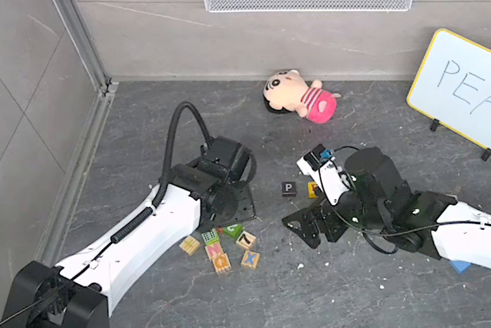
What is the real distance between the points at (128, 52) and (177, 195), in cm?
74.2
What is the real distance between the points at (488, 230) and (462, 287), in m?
0.39
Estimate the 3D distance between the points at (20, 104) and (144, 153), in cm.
27.5
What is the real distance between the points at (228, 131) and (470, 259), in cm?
70.2
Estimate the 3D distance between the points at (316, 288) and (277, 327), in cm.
10.1
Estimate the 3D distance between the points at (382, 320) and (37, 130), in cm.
79.8
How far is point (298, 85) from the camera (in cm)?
112.7
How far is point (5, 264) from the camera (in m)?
0.89
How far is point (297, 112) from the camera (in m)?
1.11
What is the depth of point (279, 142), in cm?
110.6
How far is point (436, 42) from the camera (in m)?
1.07
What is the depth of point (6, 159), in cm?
86.7
